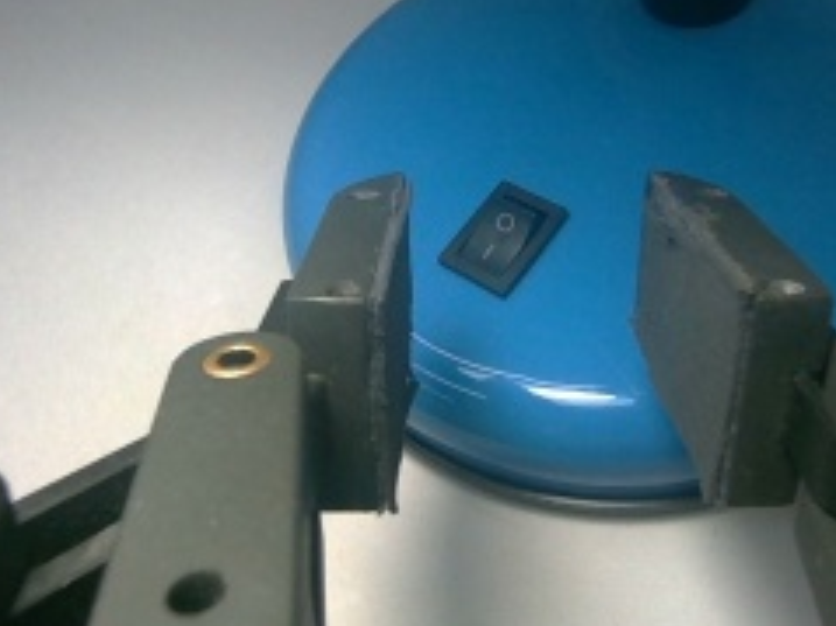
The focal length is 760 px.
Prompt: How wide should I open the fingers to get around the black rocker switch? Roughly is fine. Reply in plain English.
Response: Around 0.02 meters across.

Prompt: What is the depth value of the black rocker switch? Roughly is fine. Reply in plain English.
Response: The camera is 0.14 meters from the black rocker switch.

